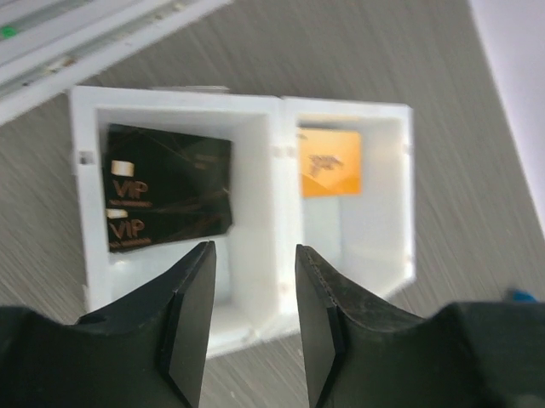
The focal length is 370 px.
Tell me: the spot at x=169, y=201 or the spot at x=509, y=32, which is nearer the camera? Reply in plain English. For the spot at x=169, y=201 versus the spot at x=509, y=32, closer to the camera is the spot at x=169, y=201.
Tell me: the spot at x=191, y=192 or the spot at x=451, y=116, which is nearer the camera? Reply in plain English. For the spot at x=191, y=192 versus the spot at x=451, y=116, closer to the camera is the spot at x=191, y=192.
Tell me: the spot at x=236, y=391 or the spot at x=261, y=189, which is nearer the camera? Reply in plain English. For the spot at x=236, y=391 versus the spot at x=261, y=189, closer to the camera is the spot at x=261, y=189.
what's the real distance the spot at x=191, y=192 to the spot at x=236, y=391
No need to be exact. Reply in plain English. The actual distance between the spot at x=191, y=192 and the spot at x=236, y=391 is close to 18 centimeters.
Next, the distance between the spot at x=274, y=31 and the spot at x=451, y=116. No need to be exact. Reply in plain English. The segment joining the spot at x=274, y=31 and the spot at x=451, y=116 has a length of 25 centimeters.
